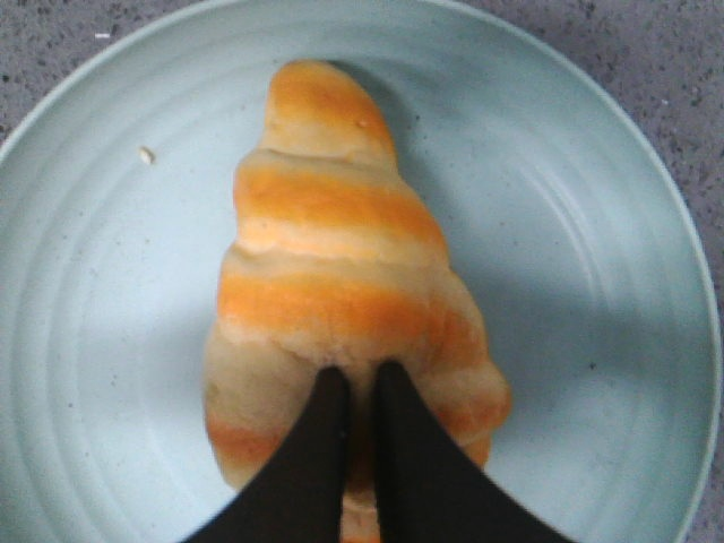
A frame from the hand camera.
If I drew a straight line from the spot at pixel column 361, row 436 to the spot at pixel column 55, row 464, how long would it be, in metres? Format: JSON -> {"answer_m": 0.092}
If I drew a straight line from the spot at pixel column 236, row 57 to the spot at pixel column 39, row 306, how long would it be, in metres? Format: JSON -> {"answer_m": 0.085}
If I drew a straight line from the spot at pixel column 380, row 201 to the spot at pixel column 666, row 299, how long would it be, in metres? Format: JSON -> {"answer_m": 0.091}
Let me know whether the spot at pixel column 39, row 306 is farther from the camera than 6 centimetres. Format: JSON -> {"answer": true}
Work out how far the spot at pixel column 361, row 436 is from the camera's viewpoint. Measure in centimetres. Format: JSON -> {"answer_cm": 11.0}
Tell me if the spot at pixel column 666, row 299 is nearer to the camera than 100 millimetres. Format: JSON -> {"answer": false}
